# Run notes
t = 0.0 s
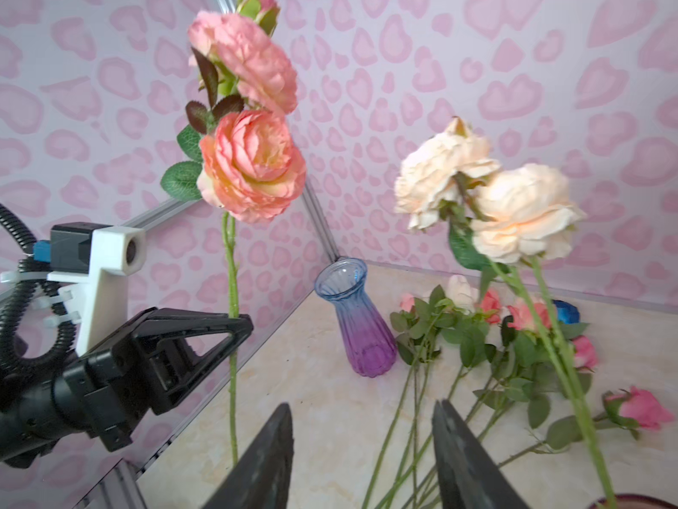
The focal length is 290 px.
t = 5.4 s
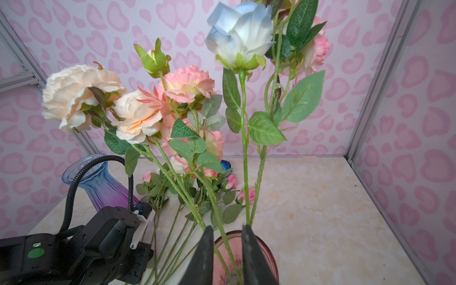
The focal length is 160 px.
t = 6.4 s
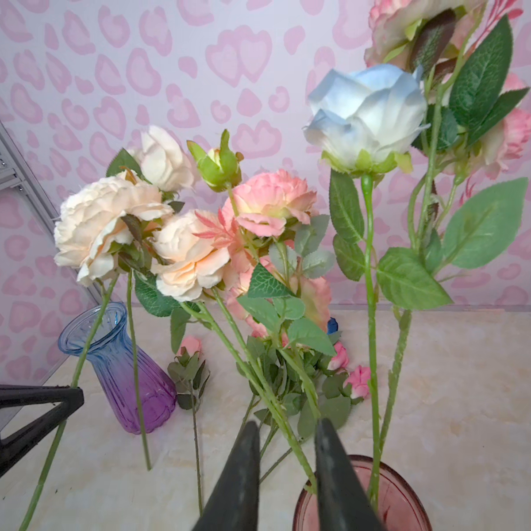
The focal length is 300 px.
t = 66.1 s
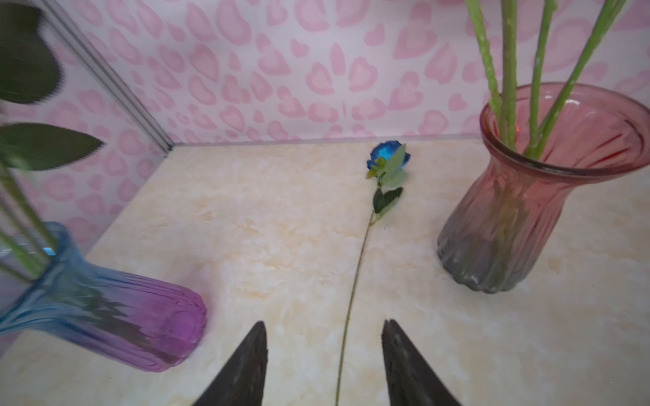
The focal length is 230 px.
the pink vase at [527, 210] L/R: right
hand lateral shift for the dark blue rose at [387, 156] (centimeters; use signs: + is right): +12.0
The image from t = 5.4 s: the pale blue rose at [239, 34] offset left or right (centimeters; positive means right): +1.4
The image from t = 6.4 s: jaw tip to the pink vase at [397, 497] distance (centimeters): 19.8
